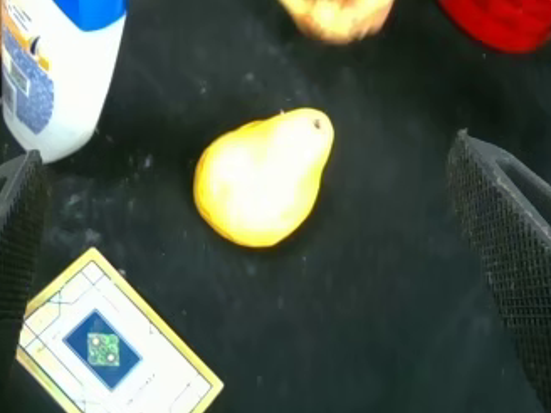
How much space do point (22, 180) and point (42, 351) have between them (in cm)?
17.6

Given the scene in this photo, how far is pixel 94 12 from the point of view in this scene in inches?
6.86

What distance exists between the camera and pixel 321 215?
13.91 inches

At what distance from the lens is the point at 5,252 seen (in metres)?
0.086

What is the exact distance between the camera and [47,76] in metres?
0.208

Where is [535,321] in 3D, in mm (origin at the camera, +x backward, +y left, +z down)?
(-99, -43, 19)

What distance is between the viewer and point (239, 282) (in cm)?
31.4

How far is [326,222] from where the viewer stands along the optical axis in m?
0.353

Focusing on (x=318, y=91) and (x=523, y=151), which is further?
(x=523, y=151)

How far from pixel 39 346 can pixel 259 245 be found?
127mm

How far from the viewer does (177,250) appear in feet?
0.997

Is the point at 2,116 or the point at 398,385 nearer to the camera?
the point at 2,116

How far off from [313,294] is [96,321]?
13.2 cm

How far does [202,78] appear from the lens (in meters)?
0.349

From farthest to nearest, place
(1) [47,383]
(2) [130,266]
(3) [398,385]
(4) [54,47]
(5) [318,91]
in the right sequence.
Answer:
(5) [318,91] → (3) [398,385] → (2) [130,266] → (1) [47,383] → (4) [54,47]

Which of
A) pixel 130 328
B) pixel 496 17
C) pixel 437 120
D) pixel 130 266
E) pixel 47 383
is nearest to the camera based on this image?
pixel 47 383

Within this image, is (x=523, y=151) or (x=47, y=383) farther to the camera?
(x=523, y=151)

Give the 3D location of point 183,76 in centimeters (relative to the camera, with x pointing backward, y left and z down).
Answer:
(-34.3, 6.0, -8.4)

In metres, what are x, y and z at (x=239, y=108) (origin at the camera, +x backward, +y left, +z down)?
(-0.353, 0.024, -0.064)

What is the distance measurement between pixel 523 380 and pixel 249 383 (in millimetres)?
190

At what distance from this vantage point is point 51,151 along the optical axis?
27.2cm

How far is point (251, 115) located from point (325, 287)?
11.9 centimetres
